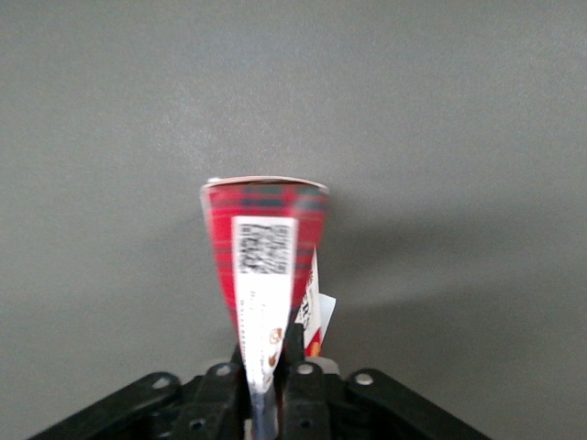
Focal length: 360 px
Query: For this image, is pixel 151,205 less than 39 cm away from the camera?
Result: yes
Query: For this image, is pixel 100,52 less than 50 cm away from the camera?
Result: yes
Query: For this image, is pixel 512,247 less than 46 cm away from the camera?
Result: yes
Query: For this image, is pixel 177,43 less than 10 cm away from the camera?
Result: no
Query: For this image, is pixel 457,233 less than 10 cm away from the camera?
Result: no
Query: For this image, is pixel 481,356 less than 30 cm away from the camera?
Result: yes
